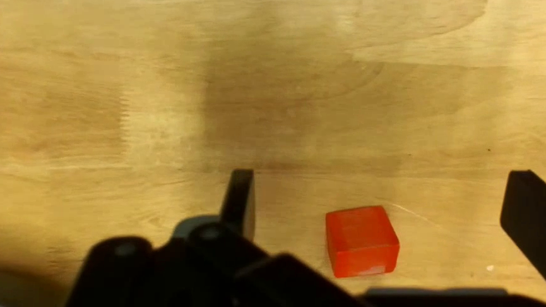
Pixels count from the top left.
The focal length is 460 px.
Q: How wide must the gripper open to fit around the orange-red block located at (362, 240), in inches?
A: 1.7
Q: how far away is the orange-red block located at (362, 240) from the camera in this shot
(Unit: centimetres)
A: 27.9
